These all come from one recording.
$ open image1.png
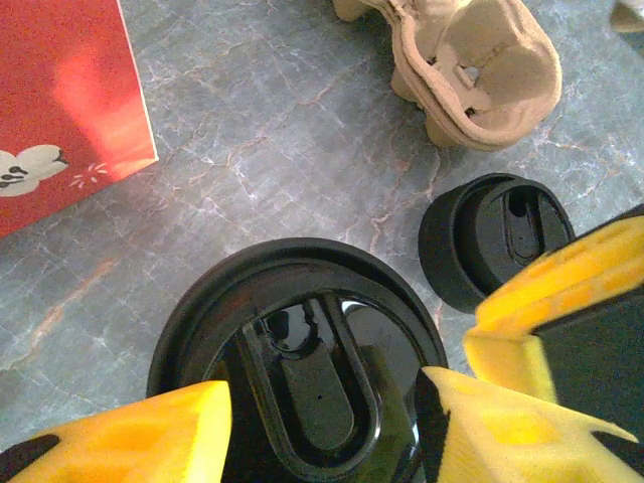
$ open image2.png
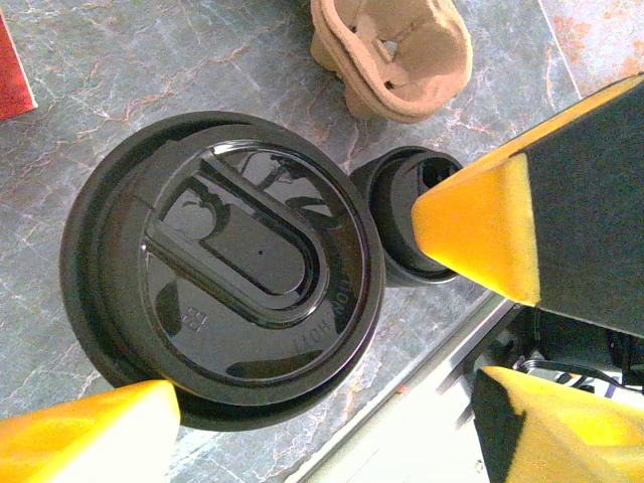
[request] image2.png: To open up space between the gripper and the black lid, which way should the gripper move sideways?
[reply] right
